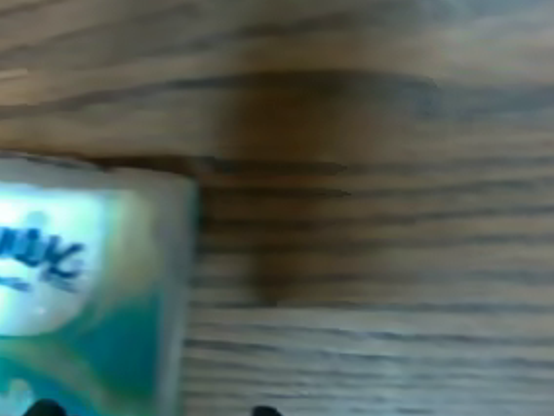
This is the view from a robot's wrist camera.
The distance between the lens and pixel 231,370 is 123mm.
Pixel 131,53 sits 109mm from the camera.
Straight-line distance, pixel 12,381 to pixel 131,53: 59mm.
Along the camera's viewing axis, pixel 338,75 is 108mm out.
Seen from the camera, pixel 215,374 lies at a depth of 124mm.
